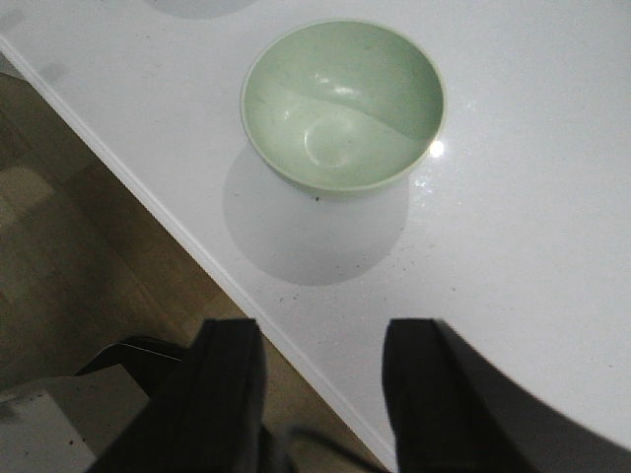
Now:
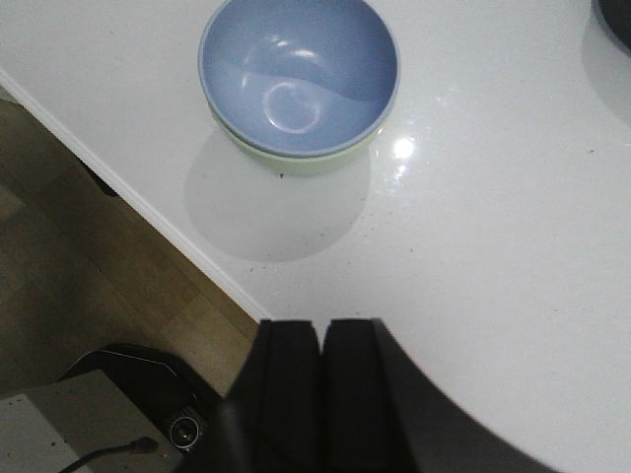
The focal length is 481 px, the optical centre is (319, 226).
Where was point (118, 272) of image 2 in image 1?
[143, 265]
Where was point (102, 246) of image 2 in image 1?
[127, 238]
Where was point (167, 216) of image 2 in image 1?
[196, 236]
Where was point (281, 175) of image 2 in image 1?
[317, 199]
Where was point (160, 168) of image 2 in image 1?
[191, 184]
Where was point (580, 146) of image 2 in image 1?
out of view
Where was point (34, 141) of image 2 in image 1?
[66, 129]
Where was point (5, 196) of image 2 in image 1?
[36, 183]
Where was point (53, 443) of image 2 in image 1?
[71, 442]
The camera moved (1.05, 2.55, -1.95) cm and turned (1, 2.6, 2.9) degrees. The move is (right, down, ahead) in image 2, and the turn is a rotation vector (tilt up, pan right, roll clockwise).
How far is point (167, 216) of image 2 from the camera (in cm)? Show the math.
Match in image 1: (196, 236)
Lens distortion: small
Corrected for the turn = (196, 236) rotated by (-1, -2.6, -2.9) degrees = (173, 251)
Disparity in y = 251 - 216 = 35 px
Pixels from centre = 251 - 226 = 25 px
Depth = (focal length * move down - pixels from centre * move ahead) / disparity = (481 * 2.55 - 25 * (-1.95)) / 35 = (1226.55 - (-48.75)) / 35 = 1275.3 / 35 = 36.4 cm
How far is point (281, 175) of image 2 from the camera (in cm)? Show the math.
Match in image 1: (317, 199)
Lens distortion: small
Corrected for the turn = (317, 199) rotated by (-1, -2.6, -2.9) degrees = (294, 208)
Disparity in y = 208 - 175 = 33 px
Pixels from centre = 208 - 226 = -18 px
Depth = (focal length * move down - pixels from centre * move ahead) / disparity = (481 * 2.55 - (-18) * (-1.95)) / 33 = (1226.55 - 35.1) / 33 = 1191.45 / 33 = 36.1 cm
